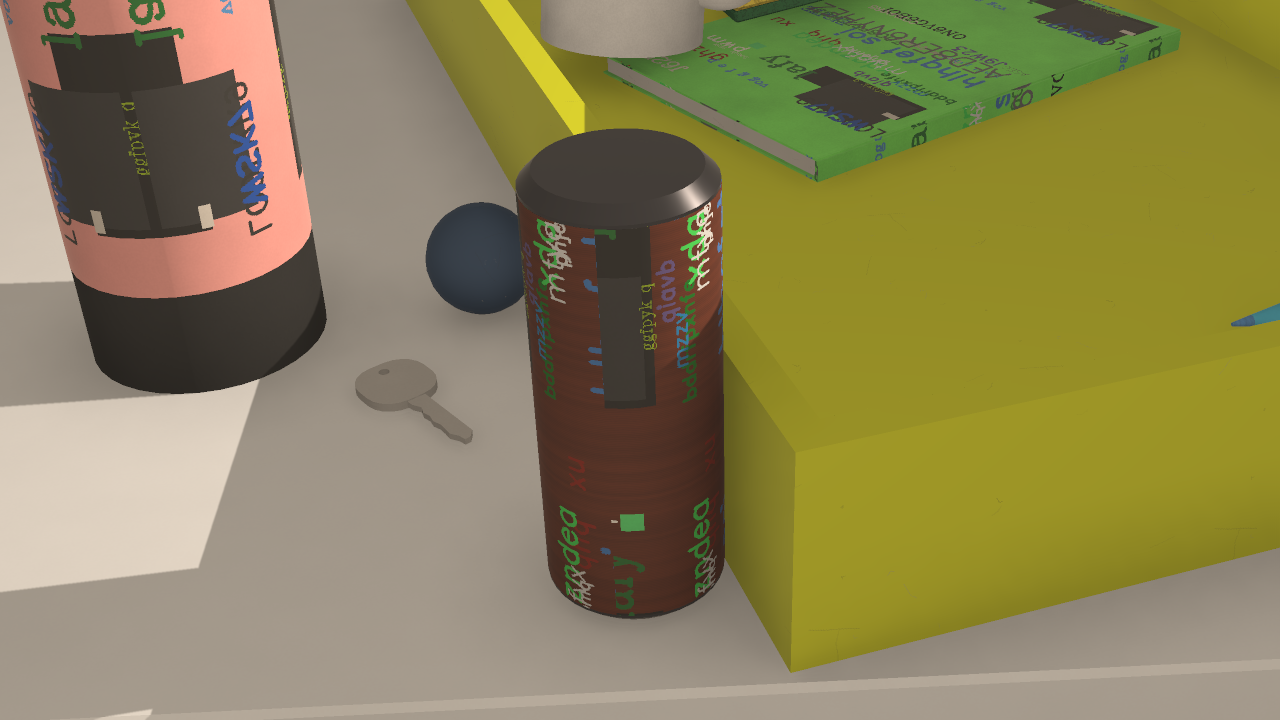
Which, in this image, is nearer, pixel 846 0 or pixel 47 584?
pixel 47 584

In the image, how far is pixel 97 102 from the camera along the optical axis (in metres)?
0.496

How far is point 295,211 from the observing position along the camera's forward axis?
1.819 ft

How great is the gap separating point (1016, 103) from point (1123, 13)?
0.401ft

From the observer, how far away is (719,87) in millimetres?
745

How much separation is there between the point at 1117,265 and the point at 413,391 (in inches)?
10.98

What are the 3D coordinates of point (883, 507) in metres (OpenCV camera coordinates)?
(0.064, 0.039, 0.404)

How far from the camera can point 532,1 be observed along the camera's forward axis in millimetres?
891

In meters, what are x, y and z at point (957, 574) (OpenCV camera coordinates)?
(0.088, 0.059, 0.425)

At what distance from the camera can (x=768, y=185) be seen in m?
0.676

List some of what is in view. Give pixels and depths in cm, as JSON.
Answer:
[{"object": "book", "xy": [887, 71], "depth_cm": 75.4}, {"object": "ball", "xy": [476, 258], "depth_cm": 56.8}]

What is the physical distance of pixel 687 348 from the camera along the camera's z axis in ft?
1.305

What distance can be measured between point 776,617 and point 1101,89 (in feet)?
1.404

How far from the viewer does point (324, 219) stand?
0.670m

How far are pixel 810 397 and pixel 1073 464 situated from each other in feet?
0.432

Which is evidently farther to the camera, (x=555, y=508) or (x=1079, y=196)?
(x=1079, y=196)

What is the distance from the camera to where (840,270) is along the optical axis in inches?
23.99

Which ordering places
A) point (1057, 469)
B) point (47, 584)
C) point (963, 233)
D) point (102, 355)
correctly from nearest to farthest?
point (1057, 469) → point (47, 584) → point (102, 355) → point (963, 233)
